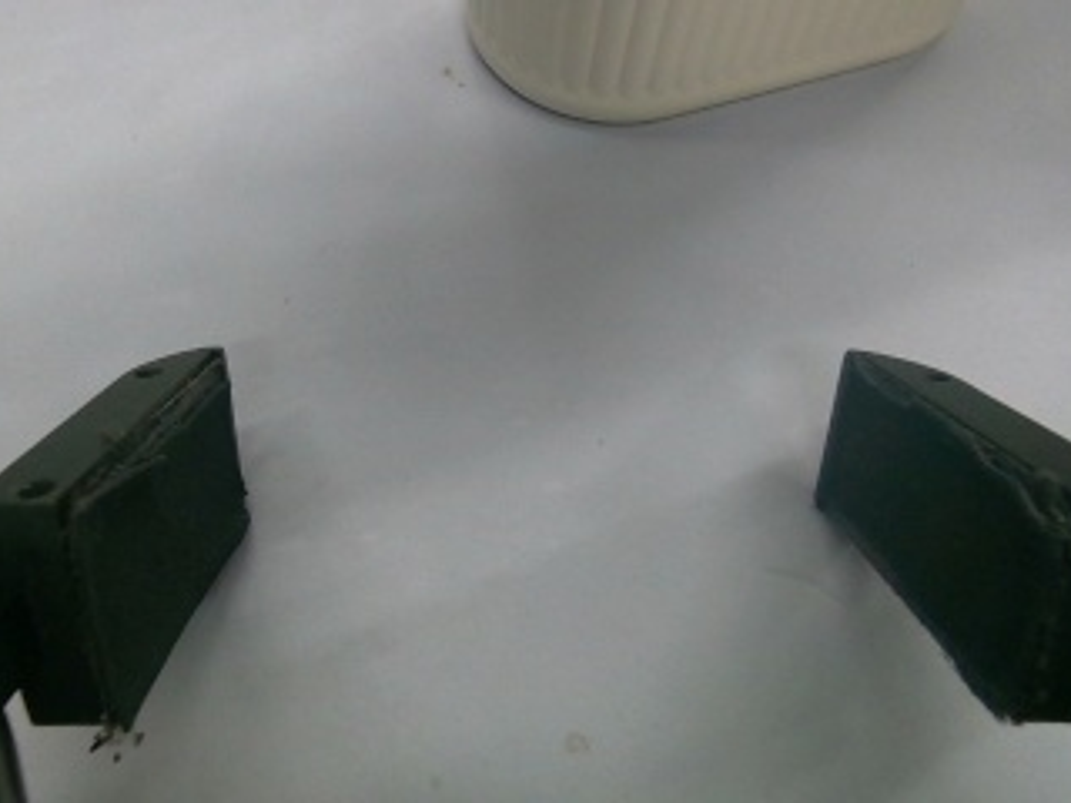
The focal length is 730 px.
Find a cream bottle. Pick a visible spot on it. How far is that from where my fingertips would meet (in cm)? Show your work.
Where the fingertips would meet: at (550, 414), depth ~ 11.2 cm
Cream bottle: at (697, 51), depth ~ 11.9 cm
Ahead = object depth - fingertip depth = 11.9 - 11.2 = 0.7 cm
Right of the fingertips ~ 2.5 cm
Down from the fingertips ~ -6.0 cm
Straight-line distance = sqrt(ahead**2 + right**2 + down**2) = sqrt(0.7**2 + 2.5**2 + (-6.0)**2) = 6.5 cm
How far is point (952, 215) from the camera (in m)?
0.124
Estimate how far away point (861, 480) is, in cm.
8.6
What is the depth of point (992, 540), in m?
0.067
